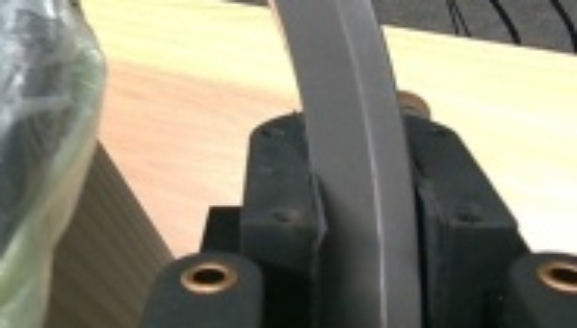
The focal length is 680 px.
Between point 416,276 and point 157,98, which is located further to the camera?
point 157,98

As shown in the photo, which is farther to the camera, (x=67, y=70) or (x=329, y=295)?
(x=67, y=70)

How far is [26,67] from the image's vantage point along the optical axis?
204mm

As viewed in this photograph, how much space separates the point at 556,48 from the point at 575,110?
2.867ft

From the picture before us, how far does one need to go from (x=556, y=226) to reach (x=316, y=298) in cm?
38.5

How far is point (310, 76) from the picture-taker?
8.7 cm

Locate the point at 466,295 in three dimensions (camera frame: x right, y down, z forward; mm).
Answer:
(20, 15, 78)

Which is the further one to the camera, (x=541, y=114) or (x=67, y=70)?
(x=541, y=114)

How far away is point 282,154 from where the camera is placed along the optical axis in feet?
0.303

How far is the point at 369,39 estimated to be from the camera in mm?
85

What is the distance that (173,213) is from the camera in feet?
1.604

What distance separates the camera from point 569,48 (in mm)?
1258

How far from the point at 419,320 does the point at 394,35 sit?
474 millimetres

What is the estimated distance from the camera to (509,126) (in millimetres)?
470

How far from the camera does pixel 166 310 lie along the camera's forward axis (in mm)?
67

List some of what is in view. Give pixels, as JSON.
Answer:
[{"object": "grey ring", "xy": [338, 107]}]

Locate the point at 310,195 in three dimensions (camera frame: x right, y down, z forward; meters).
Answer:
(0.003, 0.004, 0.082)

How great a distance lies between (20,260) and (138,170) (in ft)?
1.084
